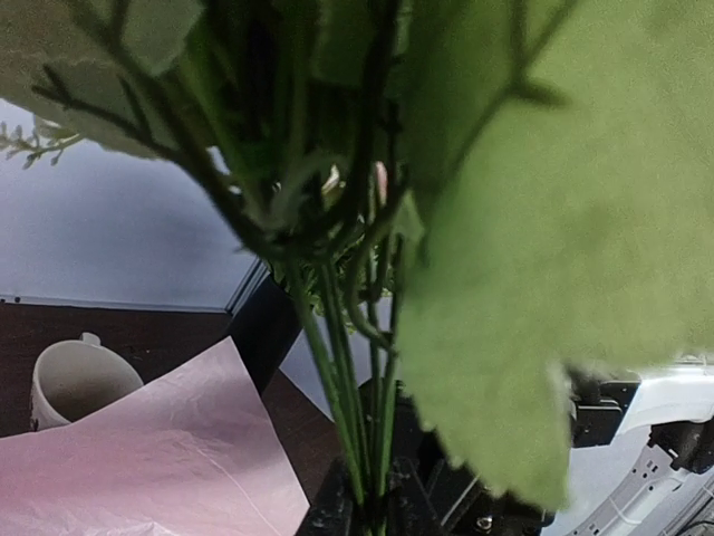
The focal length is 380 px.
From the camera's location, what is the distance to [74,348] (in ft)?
0.758

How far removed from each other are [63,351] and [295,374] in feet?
1.773

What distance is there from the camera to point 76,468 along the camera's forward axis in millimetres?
184

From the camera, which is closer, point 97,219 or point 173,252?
point 97,219

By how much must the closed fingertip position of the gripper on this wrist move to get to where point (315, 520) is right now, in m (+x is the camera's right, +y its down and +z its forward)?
(-0.011, -0.006, -0.031)

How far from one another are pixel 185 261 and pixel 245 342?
283 mm

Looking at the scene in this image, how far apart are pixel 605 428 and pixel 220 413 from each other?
0.874 ft

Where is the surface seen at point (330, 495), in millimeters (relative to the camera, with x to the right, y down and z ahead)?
(-8, 47, 72)

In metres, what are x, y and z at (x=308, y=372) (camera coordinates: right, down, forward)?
(-0.116, 0.186, 0.729)

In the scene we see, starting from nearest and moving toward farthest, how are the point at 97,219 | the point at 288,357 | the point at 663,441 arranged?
the point at 663,441
the point at 97,219
the point at 288,357

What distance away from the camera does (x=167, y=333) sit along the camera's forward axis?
0.564 m

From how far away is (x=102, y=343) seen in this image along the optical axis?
428 mm

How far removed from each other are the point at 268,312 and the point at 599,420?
36.0cm

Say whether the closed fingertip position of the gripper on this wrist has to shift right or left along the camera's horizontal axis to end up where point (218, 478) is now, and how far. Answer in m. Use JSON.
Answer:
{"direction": "left", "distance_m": 0.116}

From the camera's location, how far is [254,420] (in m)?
0.267

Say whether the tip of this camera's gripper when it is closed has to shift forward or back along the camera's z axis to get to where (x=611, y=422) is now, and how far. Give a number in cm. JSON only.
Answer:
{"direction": "forward", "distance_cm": 10.5}

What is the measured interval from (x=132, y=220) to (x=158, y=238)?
2.63 inches

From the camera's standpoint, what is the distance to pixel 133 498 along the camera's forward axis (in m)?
0.221

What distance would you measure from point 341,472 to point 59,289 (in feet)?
1.862

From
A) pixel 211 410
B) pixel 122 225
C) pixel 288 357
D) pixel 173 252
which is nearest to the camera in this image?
pixel 211 410

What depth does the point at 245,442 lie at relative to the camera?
10.24 inches

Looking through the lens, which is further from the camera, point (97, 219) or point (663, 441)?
point (97, 219)

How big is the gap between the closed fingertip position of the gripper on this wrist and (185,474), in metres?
0.217

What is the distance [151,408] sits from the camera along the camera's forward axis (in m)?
0.209

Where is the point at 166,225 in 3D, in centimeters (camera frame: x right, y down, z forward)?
(-32.3, -8.8, 54.5)

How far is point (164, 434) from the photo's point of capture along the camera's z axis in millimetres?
216

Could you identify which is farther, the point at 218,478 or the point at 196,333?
the point at 196,333
